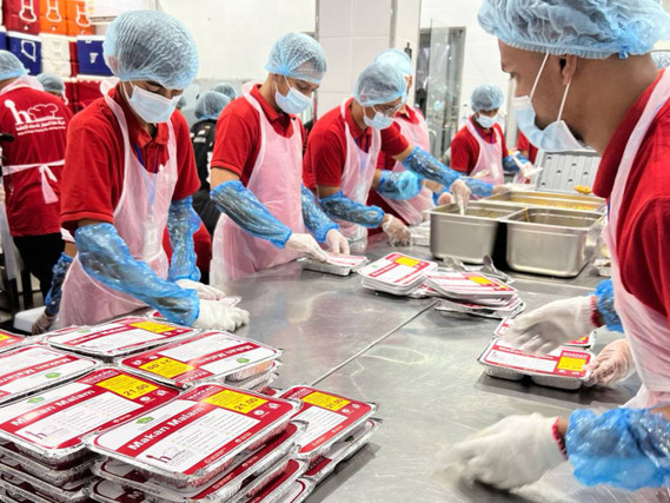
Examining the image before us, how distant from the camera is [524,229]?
2.39 m

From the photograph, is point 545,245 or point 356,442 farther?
point 545,245

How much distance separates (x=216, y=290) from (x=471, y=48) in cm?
621

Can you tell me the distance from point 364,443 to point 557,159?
4160 millimetres

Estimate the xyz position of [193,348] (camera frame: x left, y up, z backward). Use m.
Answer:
(0.32, -0.22, -1.30)

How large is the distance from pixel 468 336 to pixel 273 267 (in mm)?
1041

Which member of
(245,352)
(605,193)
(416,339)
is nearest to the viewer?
(605,193)

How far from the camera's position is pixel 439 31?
6300 mm

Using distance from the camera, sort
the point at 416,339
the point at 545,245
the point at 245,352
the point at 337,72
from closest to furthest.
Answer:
the point at 245,352 → the point at 416,339 → the point at 545,245 → the point at 337,72

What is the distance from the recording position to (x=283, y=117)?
269 cm

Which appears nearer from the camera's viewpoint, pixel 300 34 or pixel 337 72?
pixel 300 34

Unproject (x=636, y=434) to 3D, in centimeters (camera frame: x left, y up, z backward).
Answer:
(-44, -26, -84)

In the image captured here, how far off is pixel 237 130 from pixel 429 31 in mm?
4044

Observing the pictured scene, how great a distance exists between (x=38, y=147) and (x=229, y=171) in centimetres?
220

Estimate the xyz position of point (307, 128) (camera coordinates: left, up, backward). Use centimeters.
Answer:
(25, 112, -526)

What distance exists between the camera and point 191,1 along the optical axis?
678 cm

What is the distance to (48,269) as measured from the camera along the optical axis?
13.5ft

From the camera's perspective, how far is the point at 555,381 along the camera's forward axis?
1.40m

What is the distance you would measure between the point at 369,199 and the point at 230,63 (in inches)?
147

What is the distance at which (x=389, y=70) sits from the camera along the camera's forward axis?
2915 millimetres

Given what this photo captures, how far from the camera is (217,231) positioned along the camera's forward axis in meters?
2.85

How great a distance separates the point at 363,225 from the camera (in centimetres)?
302

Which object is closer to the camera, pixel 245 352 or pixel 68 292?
pixel 245 352
